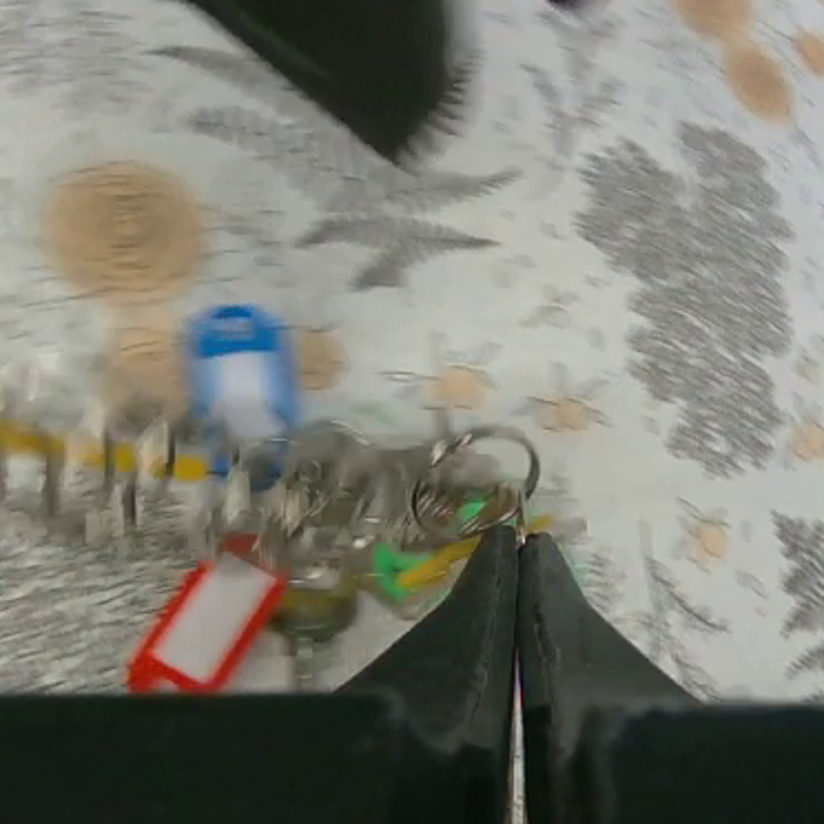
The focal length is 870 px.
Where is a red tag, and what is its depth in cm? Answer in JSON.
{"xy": [222, 603], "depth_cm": 21.3}
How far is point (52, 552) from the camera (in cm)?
20.1
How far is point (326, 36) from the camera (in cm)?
8.6
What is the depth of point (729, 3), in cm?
33.6
